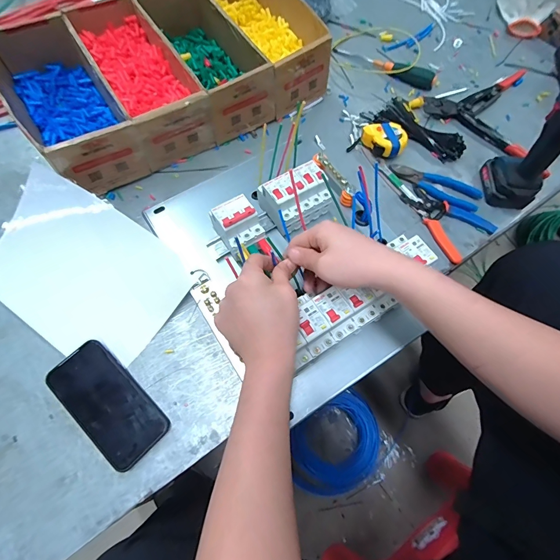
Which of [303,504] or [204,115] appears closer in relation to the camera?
[204,115]

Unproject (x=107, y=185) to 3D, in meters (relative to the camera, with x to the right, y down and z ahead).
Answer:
(-0.291, -0.159, 0.578)

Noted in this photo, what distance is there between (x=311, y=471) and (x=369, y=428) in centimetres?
17.5

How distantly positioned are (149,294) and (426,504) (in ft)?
2.599

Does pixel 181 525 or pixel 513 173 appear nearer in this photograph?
pixel 181 525

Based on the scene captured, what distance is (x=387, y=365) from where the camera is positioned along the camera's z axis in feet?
2.991

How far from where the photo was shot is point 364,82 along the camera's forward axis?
0.746m

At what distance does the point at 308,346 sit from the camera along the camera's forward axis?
43.4 centimetres

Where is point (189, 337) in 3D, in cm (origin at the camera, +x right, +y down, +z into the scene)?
(-13.1, 8.3, 50.0)

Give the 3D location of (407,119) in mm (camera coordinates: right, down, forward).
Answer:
(248, -311, 666)

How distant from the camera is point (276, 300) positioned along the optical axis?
371 millimetres

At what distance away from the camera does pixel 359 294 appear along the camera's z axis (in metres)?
0.439

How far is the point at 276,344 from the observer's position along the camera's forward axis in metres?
0.362

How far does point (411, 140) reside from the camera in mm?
673

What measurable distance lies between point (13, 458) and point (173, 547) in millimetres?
257

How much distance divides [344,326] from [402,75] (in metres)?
0.622

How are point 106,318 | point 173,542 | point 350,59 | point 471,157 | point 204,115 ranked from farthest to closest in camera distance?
1. point 350,59
2. point 471,157
3. point 204,115
4. point 106,318
5. point 173,542

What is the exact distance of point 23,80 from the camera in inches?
25.07

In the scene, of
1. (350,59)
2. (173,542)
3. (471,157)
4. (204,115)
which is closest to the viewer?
(173,542)

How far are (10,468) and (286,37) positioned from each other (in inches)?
33.43

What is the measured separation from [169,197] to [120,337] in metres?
0.250

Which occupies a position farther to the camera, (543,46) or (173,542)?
(543,46)

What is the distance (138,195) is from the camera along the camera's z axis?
60.0 cm
